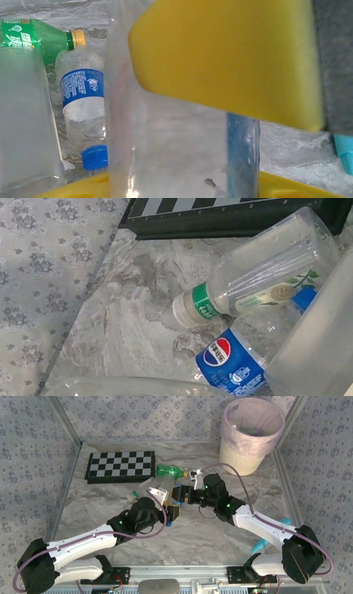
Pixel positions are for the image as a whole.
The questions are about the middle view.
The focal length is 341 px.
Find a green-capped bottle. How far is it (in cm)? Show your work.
Position in the image: (253, 279)
Edge pixels: (181, 324), (331, 234)
Size in pixels = √((331 − 181)² + (324 − 234)²) = 175 px
Actual size ≈ 16.4 cm
Depth = focal length × actual size / size in pixels = 341 × 16.4 / 175 = 32.0 cm
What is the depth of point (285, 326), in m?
0.267
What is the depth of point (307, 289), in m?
0.274
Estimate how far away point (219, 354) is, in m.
0.285
